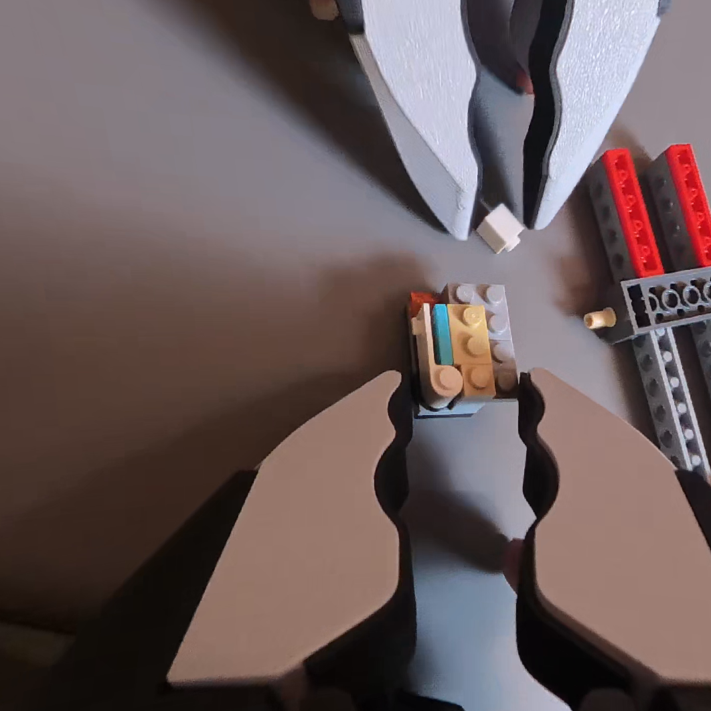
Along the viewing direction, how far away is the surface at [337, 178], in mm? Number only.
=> 160
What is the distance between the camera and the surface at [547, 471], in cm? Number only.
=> 8.9
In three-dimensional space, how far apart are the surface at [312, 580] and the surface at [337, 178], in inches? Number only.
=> 4.6
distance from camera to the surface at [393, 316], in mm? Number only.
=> 152
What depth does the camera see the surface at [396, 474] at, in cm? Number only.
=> 10.0
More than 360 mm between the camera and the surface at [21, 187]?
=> No
